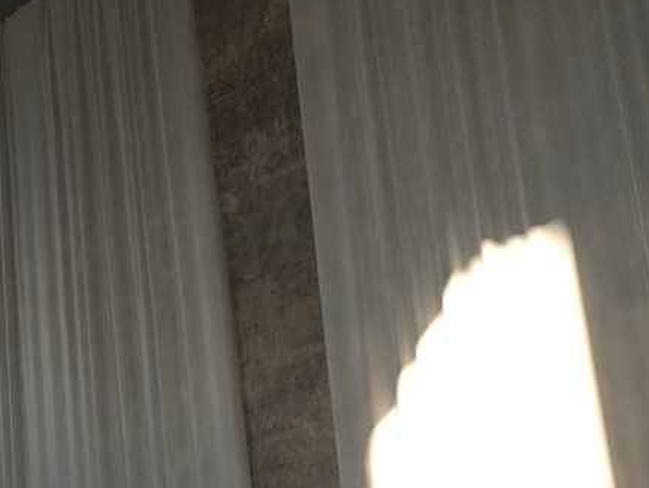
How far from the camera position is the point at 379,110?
10.2 m

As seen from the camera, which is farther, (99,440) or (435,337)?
(99,440)

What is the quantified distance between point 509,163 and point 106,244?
402 cm

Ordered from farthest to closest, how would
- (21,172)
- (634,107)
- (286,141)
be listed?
(21,172) > (286,141) > (634,107)

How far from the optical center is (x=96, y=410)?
37.0ft

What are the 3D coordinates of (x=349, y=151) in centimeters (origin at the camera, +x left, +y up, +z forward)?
(-18, 69, 1027)

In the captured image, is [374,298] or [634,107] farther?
[374,298]

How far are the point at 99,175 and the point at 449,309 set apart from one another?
4.21 metres

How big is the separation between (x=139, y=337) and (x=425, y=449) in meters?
3.18

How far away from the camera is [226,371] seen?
1052 cm

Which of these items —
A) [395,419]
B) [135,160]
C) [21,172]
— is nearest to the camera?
[395,419]

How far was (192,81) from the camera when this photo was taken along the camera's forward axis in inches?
456

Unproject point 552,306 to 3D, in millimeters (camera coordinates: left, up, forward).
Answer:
(-1507, -420, 8847)

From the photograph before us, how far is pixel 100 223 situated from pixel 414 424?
4.05m

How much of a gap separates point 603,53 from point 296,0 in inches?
114

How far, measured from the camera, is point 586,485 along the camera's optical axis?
8.36m

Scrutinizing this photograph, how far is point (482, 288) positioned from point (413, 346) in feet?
2.19

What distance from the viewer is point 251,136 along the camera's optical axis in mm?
11198

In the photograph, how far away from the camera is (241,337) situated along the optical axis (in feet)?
35.2

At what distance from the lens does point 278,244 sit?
10.7 metres

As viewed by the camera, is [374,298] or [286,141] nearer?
[374,298]

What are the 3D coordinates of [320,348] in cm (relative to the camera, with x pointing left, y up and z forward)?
(3, -81, 1019)

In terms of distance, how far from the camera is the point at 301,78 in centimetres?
1077
